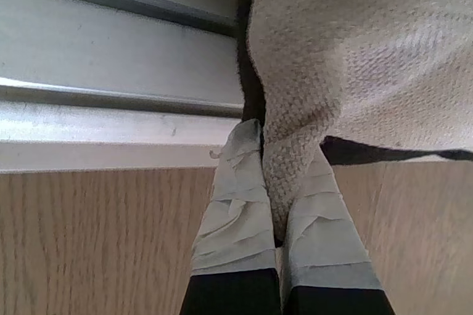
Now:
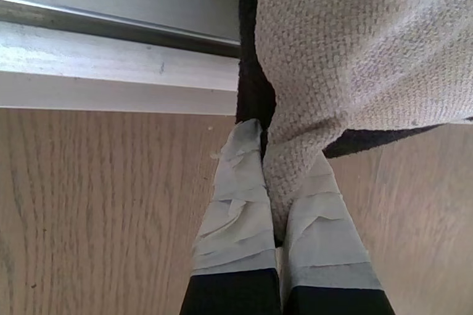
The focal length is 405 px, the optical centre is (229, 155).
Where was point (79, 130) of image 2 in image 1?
[98, 175]
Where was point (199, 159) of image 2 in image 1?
[205, 198]
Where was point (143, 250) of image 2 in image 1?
[152, 282]
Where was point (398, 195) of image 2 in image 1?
[398, 226]
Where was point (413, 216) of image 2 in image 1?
[414, 245]
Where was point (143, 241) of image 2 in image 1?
[153, 274]
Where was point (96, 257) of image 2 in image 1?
[110, 289]
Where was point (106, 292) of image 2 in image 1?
out of view
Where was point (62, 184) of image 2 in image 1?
[82, 224]
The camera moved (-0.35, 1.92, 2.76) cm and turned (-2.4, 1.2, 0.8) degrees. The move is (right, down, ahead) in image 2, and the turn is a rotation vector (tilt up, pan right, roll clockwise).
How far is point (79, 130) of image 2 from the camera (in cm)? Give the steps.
Match in image 1: (98, 175)
Lens distortion: small
Without the rotation = (98, 175) rotated by (2.4, -1.2, -0.8) degrees = (89, 160)
Shift in y = 160 - 130 = 30 px
Pixels from centre = 160 - 155 = 5 px
Depth = (focal length * move down - pixels from centre * move ahead) / shift = (405 * 1.92 - 5 * 2.76) / 30 = (777.6 - 13.8) / 30 = 763.8 / 30 = 25.5 cm
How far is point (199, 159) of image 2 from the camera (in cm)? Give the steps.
Match in image 1: (205, 198)
Lens distortion: small
Without the rotation = (205, 198) rotated by (2.4, -1.2, -0.8) degrees = (197, 181)
Shift in y = 181 - 159 = 22 px
Pixels from centre = 181 - 155 = 26 px
Depth = (focal length * move down - pixels from centre * move ahead) / shift = (405 * 1.92 - 26 * 2.76) / 22 = (777.6 - 71.76) / 22 = 705.84 / 22 = 32.1 cm
